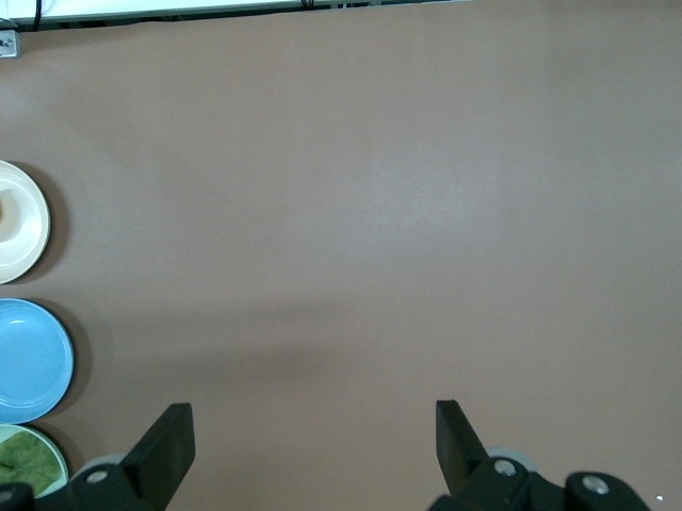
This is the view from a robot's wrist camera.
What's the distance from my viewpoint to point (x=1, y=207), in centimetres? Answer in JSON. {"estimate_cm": 64.8}
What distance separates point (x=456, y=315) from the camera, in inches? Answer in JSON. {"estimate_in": 25.3}
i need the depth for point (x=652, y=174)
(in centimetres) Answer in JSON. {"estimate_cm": 62.9}
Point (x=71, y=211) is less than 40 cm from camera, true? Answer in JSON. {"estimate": false}
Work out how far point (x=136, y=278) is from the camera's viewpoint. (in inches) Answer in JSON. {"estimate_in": 25.7}
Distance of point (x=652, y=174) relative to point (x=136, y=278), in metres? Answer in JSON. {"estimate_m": 0.822}
